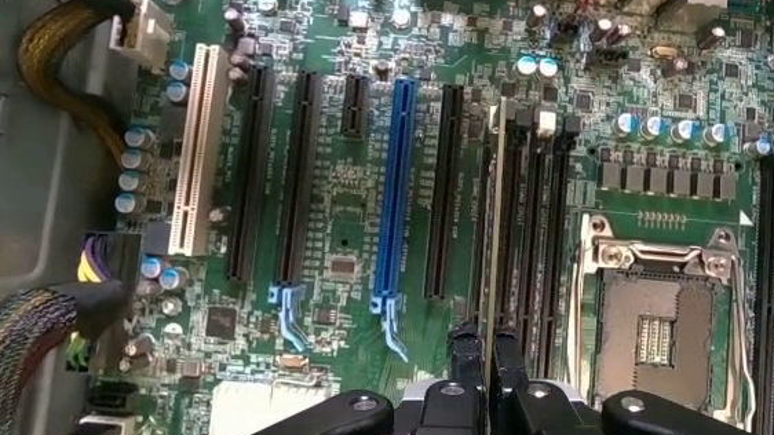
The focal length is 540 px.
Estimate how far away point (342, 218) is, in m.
0.230
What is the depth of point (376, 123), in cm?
23.4
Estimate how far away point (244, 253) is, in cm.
21.7
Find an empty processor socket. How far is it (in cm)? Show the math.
Pixel: (659, 328)
Endpoints: (600, 336), (710, 342)
Apparent size = √((710 - 600)² + (342 - 336)²) = 110 px
True size ≈ 4.8 cm
Depth = focal length · true size / apparent size = 540 · 4.8 / 110 = 23.6 cm
